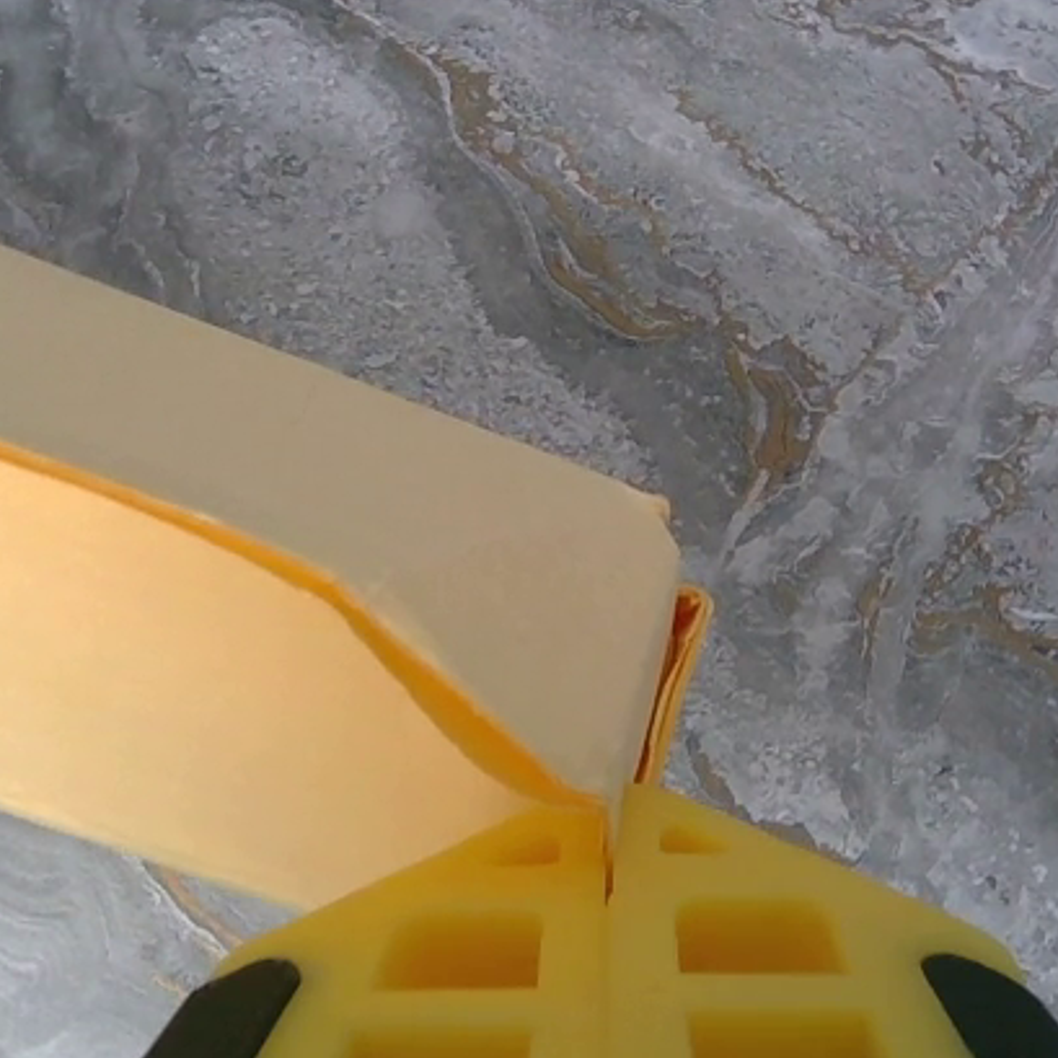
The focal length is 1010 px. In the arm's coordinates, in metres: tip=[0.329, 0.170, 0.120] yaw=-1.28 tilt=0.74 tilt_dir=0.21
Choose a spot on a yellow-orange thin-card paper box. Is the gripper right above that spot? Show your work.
Yellow-orange thin-card paper box: pixel (122, 578)
Spot straight below the gripper: (567, 808)
Offset right in the image ~ -0.042 m
Offset up in the image ~ 0.023 m
Image right, in the arm's axes = (cos(yaw), sin(yaw)) = (cos(-1.28), sin(-1.28)) = (0.287, -0.958)
Image up, in the arm's axes = (-sin(yaw), cos(yaw)) = (0.958, 0.287)
Move = offset right * image right + offset up * image up = -0.042 * (0.287, -0.958) + 0.023 * (0.958, 0.287) = (0.010, 0.047) m
Goal = tip + move = (0.329, 0.170) + (0.010, 0.047) = (0.339, 0.217) m
Length of the move = sqrt(0.010**2 + 0.047**2) = 0.048 m
Lined up (within 0.02 m)? 0.048 >= 0.02, so no
